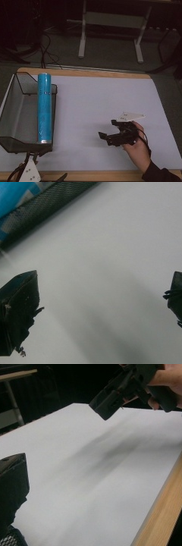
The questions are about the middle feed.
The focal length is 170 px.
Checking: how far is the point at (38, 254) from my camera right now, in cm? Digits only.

26.9

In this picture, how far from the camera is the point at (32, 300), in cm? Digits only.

8.3

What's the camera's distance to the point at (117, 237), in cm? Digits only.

26.7

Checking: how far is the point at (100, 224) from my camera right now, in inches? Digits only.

11.3

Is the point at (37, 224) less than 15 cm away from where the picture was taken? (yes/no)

No

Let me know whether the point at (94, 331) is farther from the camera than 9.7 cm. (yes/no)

Yes

